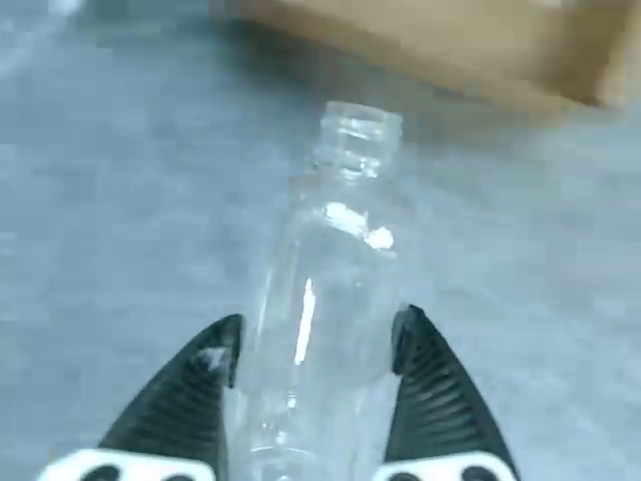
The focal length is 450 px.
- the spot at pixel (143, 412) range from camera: 8.4cm.
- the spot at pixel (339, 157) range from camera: 19.1cm.
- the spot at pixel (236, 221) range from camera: 20.3cm.
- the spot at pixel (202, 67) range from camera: 19.4cm.
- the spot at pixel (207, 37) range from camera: 19.3cm.
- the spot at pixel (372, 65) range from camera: 19.4cm.
